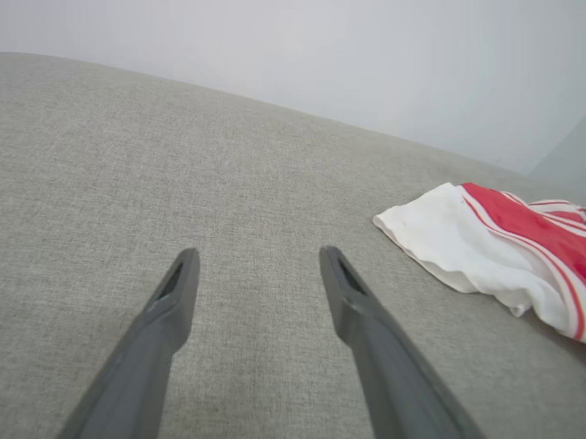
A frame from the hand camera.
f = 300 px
Going straight from the garment at [539, 262] to the spot at [370, 76] covers 379 millimetres.
Going straight from the spot at [530, 333] to the spot at [194, 36] covers 490 millimetres.
Going straight from the spot at [581, 295] to the spot at [569, 418] covers 75 millimetres.
Going straight from the spot at [97, 302] to the spot at [164, 118] covers 181 millimetres.
In this image, the depth of the garment at [539, 262] is roughly 223 millimetres.
In this image, the depth of the spot at [97, 302] is roughly 138 millimetres.
Comparing the spot at [370, 76] with the spot at [530, 333], the object at greater depth is the spot at [370, 76].
Of the spot at [194, 36] and the spot at [581, 295], the lower depth value goes to the spot at [581, 295].
